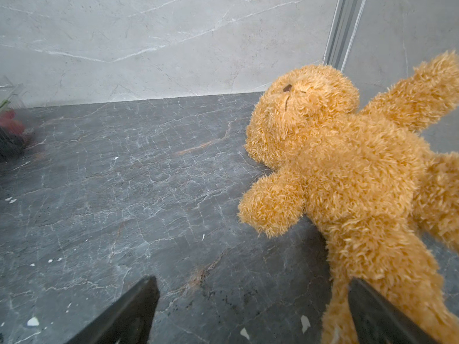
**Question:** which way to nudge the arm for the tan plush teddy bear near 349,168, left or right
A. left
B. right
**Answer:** B. right

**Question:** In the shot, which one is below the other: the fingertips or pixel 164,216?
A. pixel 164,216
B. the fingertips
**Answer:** B. the fingertips

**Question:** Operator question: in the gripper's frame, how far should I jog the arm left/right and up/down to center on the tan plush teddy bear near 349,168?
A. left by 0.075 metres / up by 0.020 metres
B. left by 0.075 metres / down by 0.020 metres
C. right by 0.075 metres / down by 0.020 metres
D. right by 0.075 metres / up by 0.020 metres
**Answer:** D. right by 0.075 metres / up by 0.020 metres

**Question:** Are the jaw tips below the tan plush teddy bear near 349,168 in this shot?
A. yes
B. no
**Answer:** A. yes

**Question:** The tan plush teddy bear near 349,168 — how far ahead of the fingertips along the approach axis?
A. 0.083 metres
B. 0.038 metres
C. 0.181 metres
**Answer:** A. 0.083 metres

